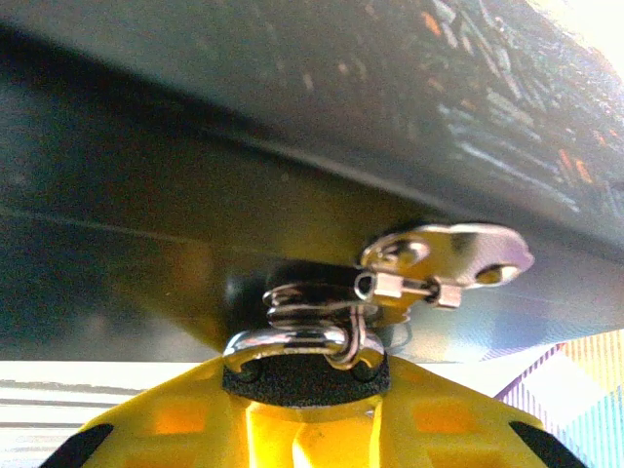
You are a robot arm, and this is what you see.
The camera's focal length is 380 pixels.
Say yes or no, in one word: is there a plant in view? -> No
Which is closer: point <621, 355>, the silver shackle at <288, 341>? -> silver shackle at <288, 341>
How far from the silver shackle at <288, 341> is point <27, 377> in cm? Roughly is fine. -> 31
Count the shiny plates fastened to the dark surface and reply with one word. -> One
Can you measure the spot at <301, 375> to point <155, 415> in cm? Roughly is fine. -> 3
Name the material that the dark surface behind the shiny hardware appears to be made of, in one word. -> Metal
